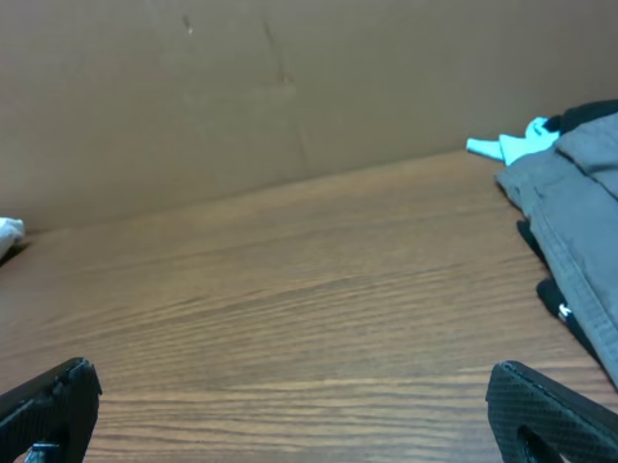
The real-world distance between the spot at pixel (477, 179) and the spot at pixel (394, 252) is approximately 16.6 cm.
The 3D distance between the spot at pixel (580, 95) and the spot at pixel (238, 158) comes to 47.4 cm.
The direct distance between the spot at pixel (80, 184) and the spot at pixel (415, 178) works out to 53.8 cm.
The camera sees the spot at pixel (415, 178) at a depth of 55.5 cm.
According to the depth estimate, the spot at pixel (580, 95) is 55.7 cm from the camera.
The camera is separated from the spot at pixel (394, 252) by 42.7 cm.
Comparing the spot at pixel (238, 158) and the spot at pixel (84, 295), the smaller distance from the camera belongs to the spot at pixel (84, 295).
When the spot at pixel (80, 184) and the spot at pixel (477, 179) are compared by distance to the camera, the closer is the spot at pixel (477, 179).
